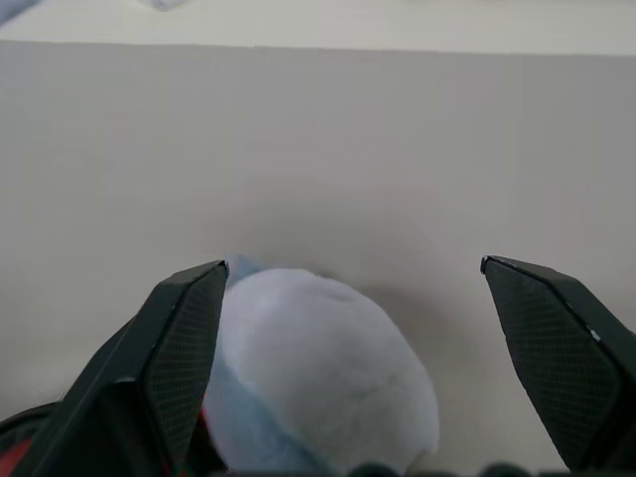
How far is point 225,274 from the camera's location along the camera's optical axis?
0.336ft

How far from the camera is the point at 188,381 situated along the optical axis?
7.5cm

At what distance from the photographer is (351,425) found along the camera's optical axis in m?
0.102

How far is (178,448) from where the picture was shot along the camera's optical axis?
0.070 metres

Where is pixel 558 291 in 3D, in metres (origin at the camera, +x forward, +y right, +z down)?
(0.075, 0.048, 0.010)

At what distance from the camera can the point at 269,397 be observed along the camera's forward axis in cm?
10.7

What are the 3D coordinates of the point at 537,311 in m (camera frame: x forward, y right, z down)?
(0.080, 0.046, 0.015)

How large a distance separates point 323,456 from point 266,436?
0.016 meters

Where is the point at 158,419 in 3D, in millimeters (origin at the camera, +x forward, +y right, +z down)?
(63, -25, 29)

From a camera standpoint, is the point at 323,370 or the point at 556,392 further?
the point at 323,370

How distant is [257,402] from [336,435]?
2.3cm

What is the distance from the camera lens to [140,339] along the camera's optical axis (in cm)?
6.5

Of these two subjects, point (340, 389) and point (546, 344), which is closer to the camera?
point (546, 344)

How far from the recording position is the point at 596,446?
6.4cm

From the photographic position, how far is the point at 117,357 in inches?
2.45

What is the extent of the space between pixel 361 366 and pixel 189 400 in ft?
0.173

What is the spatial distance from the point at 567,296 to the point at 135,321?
0.080 meters

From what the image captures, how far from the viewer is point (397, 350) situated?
122mm
